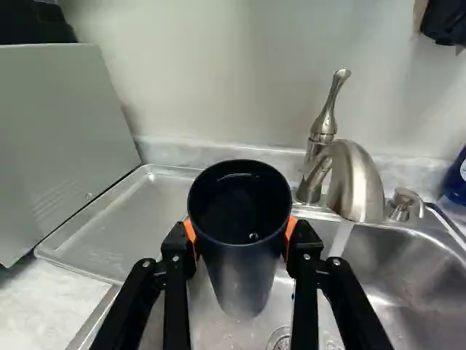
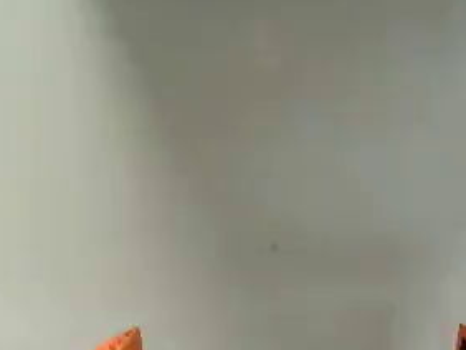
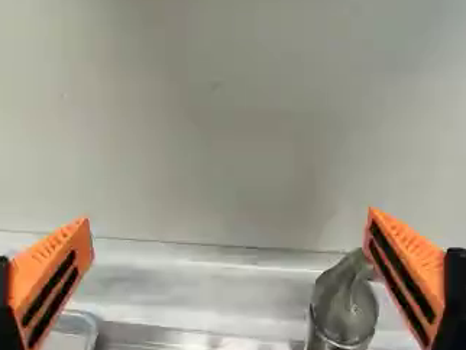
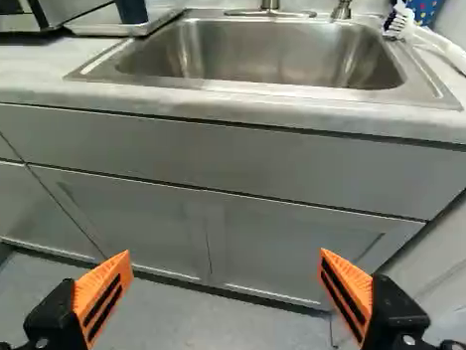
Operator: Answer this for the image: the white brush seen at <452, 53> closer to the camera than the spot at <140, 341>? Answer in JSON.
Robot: {"value": true}
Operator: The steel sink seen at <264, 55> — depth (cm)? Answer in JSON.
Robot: {"value_cm": 75.1}
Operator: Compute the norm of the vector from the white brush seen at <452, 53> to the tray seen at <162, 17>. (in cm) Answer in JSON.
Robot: {"value_cm": 61.8}
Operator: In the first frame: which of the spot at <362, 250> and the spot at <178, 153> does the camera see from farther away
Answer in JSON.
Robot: {"value": "spot at <178, 153>"}
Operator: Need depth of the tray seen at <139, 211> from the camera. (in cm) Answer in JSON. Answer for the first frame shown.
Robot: {"value_cm": 40.6}
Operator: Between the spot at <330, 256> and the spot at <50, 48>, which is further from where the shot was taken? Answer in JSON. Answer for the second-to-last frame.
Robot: {"value": "spot at <330, 256>"}
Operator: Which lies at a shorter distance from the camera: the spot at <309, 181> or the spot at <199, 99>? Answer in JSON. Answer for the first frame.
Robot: {"value": "spot at <309, 181>"}
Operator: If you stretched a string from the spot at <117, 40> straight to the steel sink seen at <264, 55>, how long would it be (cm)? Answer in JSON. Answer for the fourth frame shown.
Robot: {"value_cm": 40.1}
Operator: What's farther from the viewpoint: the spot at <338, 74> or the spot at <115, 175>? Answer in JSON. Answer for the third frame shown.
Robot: {"value": "spot at <115, 175>"}
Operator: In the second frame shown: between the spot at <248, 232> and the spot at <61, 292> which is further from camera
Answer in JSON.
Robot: {"value": "spot at <61, 292>"}
